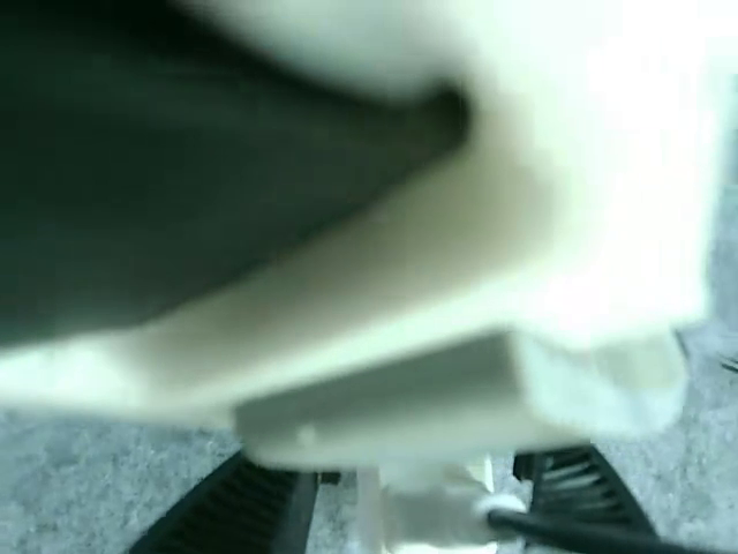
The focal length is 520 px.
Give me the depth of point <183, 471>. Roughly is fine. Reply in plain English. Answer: The depth is 119 millimetres.
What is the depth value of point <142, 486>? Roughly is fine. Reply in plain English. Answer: 118 millimetres from the camera.
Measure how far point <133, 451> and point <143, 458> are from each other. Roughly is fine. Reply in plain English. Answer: About 3 millimetres, straight-line.
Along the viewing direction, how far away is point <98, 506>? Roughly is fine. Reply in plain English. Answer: Approximately 117 millimetres.
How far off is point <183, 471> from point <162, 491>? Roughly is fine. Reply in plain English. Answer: I get 7 millimetres.
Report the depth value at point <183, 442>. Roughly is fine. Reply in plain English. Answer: Somewhere near 118 millimetres.
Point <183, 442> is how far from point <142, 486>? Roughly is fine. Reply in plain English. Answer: Close to 14 millimetres.
